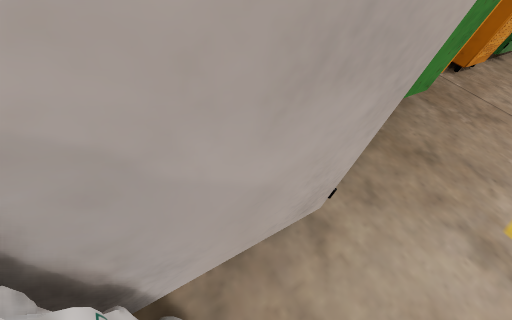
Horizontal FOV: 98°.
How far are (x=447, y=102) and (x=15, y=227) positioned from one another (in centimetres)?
219.6

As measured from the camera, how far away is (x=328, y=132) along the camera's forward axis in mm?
373

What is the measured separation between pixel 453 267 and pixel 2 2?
1.185 m

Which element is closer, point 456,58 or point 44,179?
point 44,179

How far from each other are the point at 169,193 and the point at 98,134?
0.114 m

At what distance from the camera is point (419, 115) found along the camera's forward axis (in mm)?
1457

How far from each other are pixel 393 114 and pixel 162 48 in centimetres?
158.8

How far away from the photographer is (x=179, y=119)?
0.639ft

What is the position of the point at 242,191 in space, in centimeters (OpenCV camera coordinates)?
(-2.2, 5.1, 36.2)

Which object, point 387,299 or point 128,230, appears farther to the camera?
point 387,299

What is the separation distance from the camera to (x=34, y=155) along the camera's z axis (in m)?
0.153

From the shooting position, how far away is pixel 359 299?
70.0 centimetres

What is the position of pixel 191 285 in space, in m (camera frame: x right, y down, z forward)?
(-0.188, 0.366, 0.657)

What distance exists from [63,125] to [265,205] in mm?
369

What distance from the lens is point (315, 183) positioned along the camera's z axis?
0.541 metres

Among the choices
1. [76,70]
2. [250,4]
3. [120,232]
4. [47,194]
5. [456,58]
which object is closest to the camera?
[76,70]

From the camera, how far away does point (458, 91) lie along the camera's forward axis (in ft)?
5.833

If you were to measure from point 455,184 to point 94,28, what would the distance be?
1448 mm

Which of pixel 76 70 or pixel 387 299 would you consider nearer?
pixel 76 70

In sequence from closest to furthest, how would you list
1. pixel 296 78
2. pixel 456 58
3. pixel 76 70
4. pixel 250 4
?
pixel 76 70 < pixel 250 4 < pixel 296 78 < pixel 456 58

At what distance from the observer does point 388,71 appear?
0.331m

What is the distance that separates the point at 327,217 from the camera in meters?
0.870

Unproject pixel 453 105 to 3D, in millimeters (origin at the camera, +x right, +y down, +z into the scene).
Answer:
(1416, -391, 1614)
